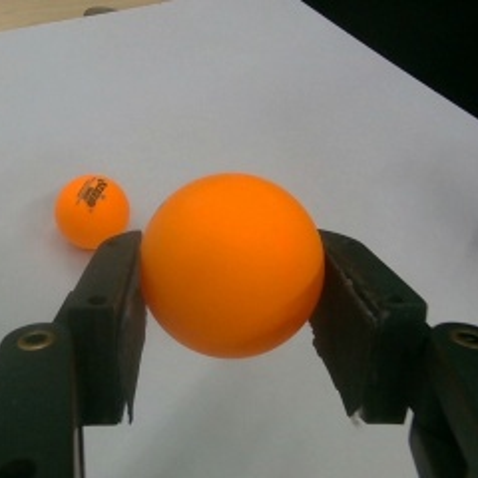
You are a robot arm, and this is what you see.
### Looking at the orange table tennis ball near (234, 269), how wide is it (cm)?
3

